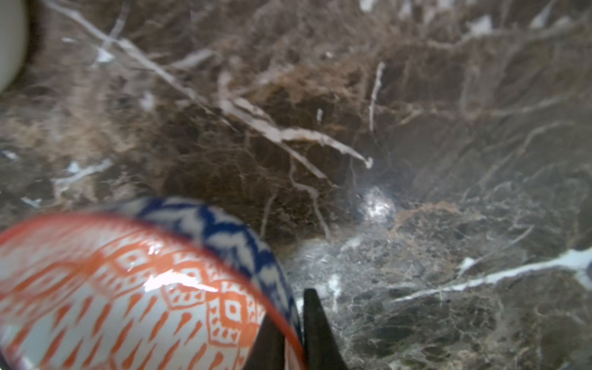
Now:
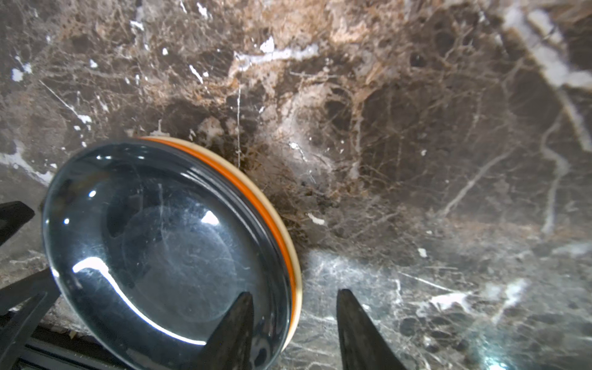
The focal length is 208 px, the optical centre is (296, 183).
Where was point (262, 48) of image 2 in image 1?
[70, 170]
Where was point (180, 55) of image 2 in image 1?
[9, 192]
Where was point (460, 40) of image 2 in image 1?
[202, 128]
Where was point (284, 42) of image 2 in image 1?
[84, 161]
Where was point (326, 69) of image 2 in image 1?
[125, 172]
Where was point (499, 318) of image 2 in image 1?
[337, 307]
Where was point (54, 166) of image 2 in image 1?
out of view
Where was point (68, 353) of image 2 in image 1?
out of view
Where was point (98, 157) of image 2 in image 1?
out of view
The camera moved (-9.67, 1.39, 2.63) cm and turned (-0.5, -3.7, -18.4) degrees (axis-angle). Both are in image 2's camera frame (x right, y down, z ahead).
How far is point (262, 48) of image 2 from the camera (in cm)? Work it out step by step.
Same point in image 1: (70, 170)
Lens distortion: small, but non-square pixels can throw off triangulation
Depth by eye ≈ 10.1 cm
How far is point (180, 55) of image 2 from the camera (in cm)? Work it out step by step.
Same point in image 1: (9, 192)
Lens distortion: small, but non-square pixels can throw off triangulation
Depth by eye ≈ 11.0 cm
